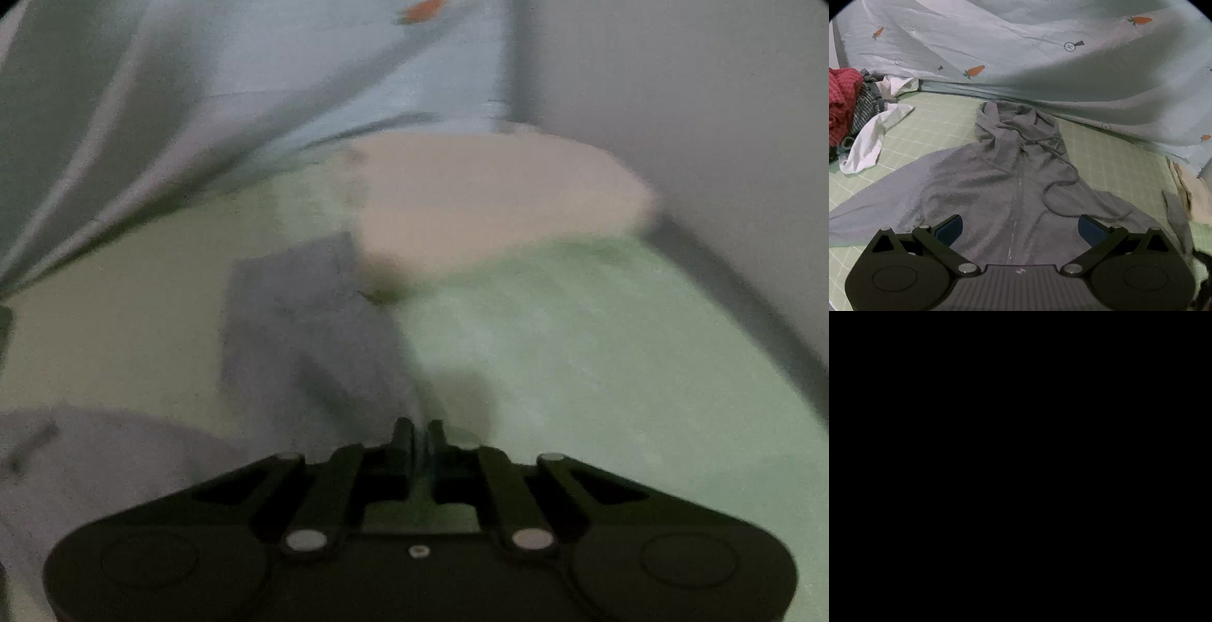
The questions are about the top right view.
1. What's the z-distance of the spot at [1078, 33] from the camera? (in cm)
33.1 centimetres
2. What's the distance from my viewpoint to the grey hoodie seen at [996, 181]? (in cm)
31.3 centimetres
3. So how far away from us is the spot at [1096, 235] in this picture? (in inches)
3.9 inches
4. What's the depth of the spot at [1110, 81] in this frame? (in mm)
396 millimetres
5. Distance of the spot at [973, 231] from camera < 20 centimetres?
No
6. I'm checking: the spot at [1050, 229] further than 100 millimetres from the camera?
Yes
